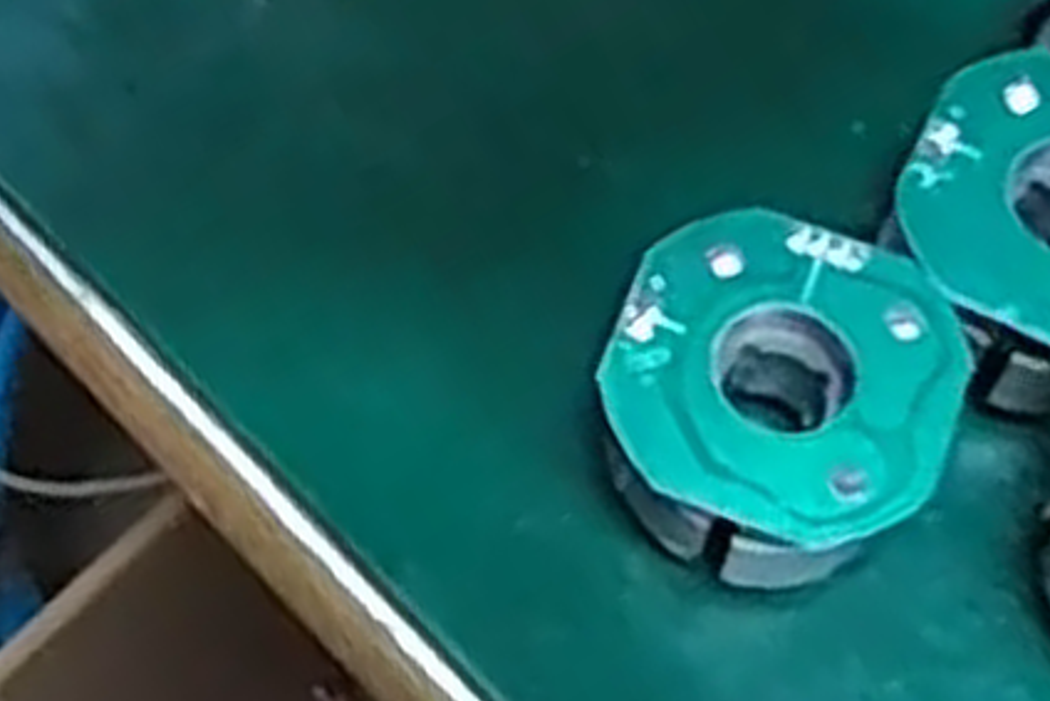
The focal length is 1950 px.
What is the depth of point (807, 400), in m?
0.173
